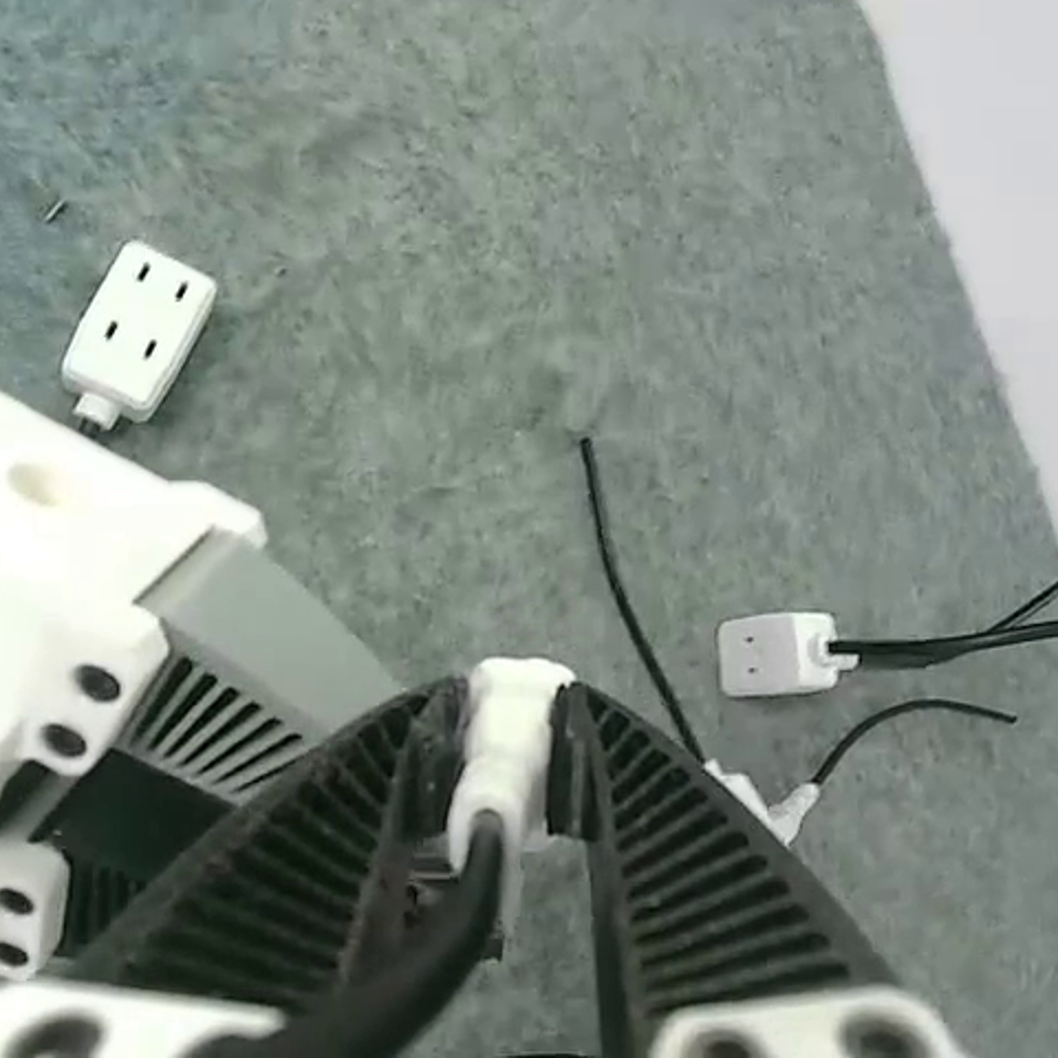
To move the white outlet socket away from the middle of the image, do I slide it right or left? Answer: Left
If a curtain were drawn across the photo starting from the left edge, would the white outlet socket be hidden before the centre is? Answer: Yes
